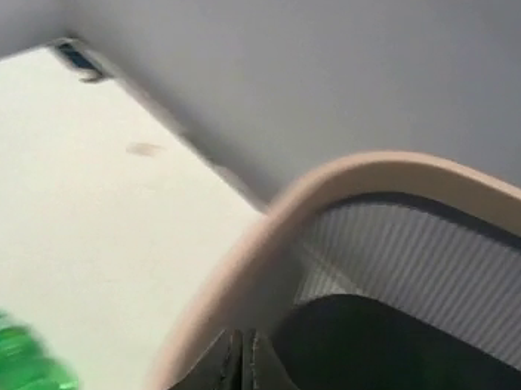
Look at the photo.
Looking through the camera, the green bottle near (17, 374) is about 47.6 cm away.
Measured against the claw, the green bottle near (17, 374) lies left.
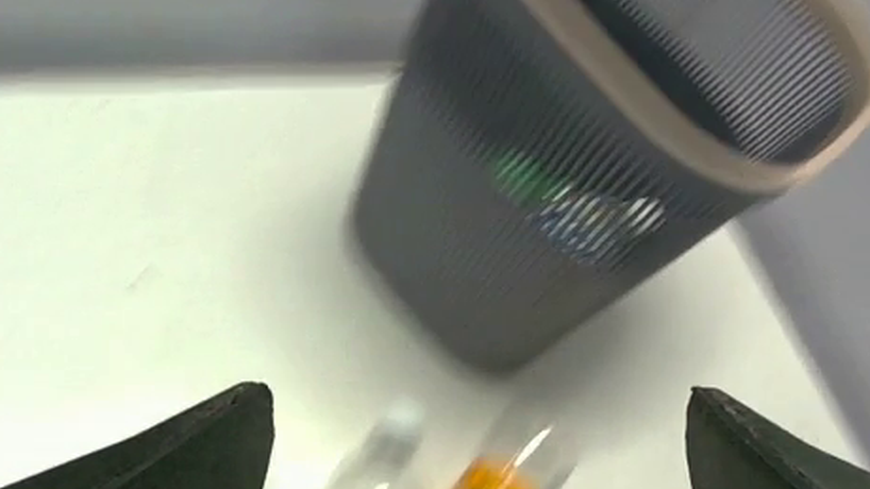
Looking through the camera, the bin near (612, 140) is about 36.3 cm away.
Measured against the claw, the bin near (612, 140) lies right.
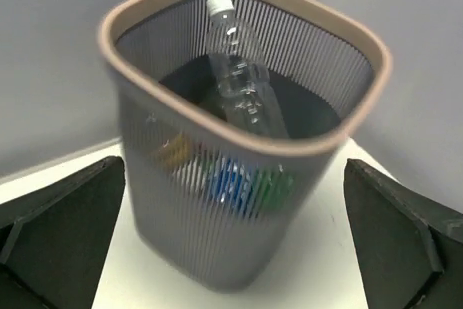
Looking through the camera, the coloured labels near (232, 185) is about 32.9 cm away.
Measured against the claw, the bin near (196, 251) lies left.
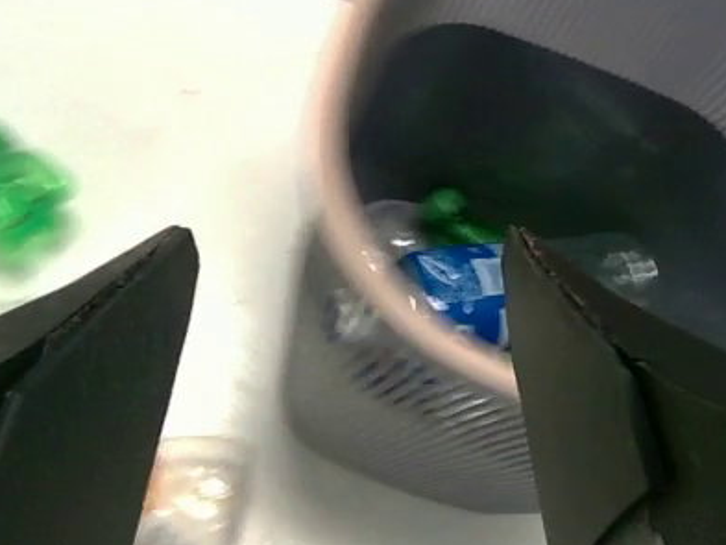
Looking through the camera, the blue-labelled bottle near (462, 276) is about 39.2 cm away.
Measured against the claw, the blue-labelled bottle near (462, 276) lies right.
